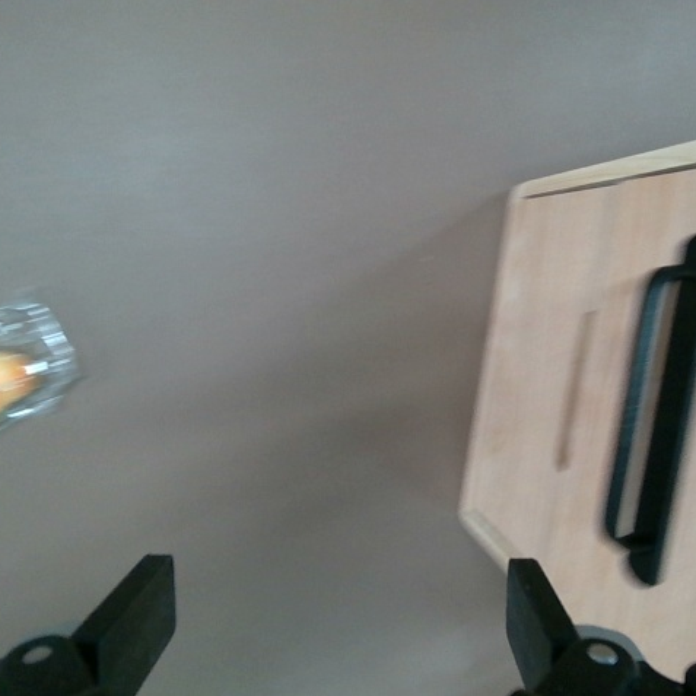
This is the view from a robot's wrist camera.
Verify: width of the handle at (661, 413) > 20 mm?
Yep
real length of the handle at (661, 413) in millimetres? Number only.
181
